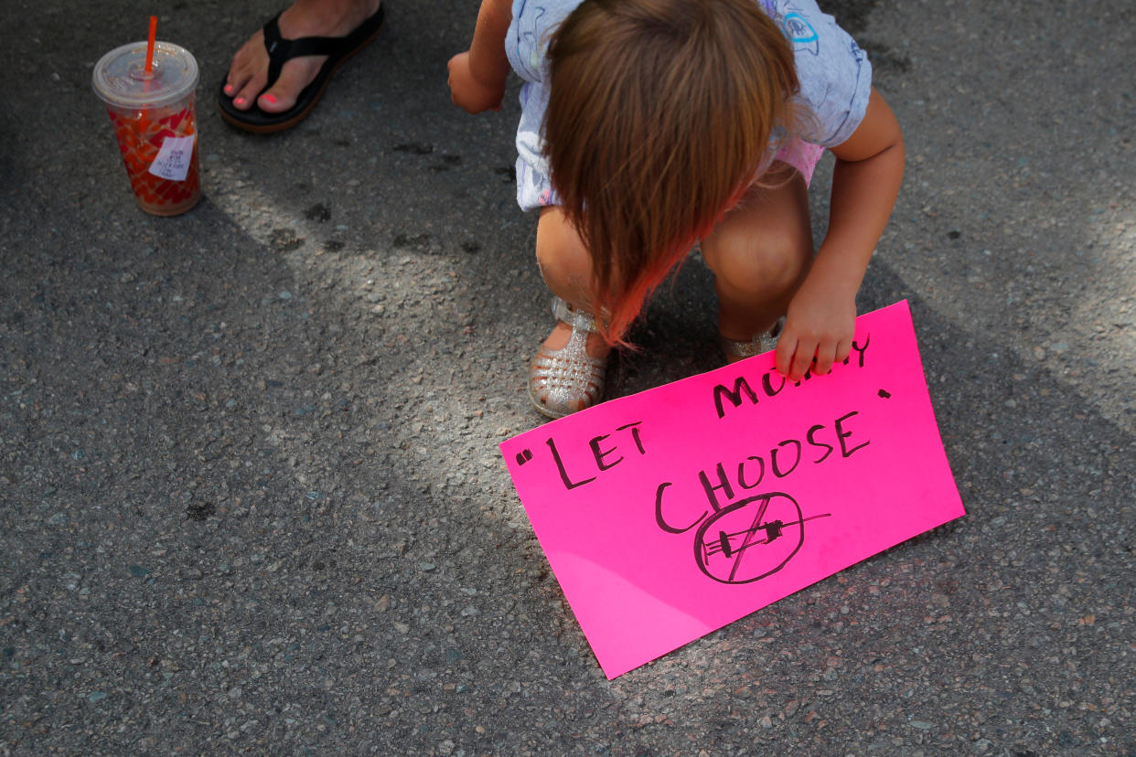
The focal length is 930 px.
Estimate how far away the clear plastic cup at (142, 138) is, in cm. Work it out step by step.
Edges: (146, 41), (147, 212)
True span ≈ 24.6 cm
Span in the image = √((147 - 146)² + (212 - 41)²) = 171 px
Distance from the camera = focal length · true span / span in the image = 930 · 24.6 / 171 = 133.8 cm
